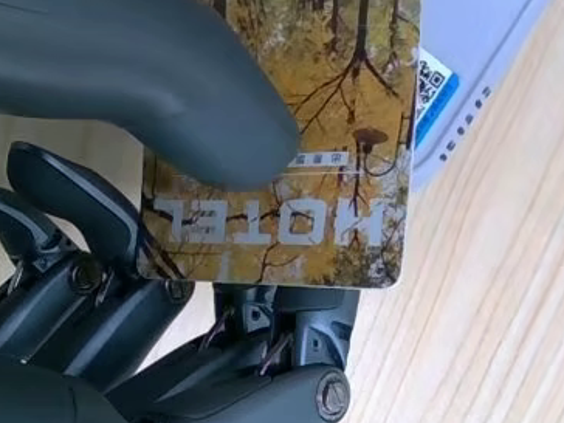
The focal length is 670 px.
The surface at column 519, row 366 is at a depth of 23.0 centimeters.
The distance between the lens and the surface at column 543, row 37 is 19.2 centimeters.
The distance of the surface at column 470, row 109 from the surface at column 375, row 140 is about 8.6 centimeters.
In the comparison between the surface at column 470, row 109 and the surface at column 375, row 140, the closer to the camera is the surface at column 375, row 140.
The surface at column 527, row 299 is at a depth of 22.1 centimeters.
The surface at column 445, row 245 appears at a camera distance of 20.8 centimeters.
